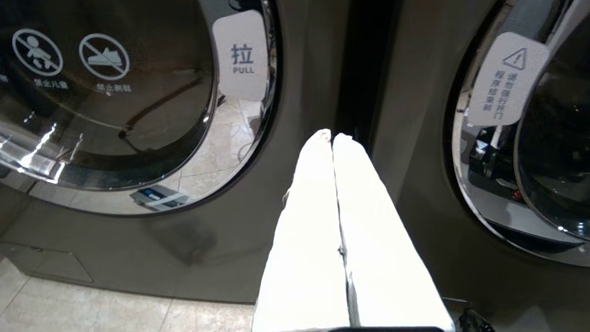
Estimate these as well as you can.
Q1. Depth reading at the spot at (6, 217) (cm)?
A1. 65.0 centimetres

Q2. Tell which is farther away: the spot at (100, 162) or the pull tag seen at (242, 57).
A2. The spot at (100, 162)

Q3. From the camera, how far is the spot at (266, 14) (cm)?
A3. 35.8 centimetres

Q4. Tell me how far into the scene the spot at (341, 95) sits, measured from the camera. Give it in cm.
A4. 44.0 centimetres

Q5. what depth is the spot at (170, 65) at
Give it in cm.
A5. 40.8 centimetres

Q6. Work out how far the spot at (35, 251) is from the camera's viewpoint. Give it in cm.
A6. 72.3 centimetres

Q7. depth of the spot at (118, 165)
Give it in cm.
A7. 51.8 centimetres

